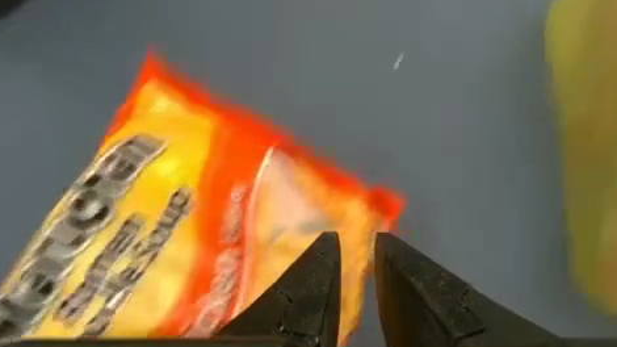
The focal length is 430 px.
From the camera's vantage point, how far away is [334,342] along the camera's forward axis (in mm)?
79

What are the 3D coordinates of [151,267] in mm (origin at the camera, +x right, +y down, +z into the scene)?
(-50, 30, 136)

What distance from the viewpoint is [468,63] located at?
0.217m

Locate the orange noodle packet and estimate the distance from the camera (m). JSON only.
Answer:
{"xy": [179, 263], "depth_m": 0.138}

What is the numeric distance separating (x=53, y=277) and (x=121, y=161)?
42 mm

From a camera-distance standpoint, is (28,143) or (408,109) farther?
(408,109)

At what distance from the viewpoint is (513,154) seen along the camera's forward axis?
20.3 cm

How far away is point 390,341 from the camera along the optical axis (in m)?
0.089

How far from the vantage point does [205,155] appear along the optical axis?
153 millimetres

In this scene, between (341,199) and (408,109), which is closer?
(341,199)

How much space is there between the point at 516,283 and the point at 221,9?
0.186 meters

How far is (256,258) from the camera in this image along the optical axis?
14.3 cm

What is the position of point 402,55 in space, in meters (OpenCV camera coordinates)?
(0.047, -0.059, 0.213)

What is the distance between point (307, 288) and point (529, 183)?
0.538ft

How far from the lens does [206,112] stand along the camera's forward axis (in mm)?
159

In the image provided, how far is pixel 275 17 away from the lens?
0.210 m

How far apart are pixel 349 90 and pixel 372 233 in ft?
0.250

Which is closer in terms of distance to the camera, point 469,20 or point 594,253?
point 594,253
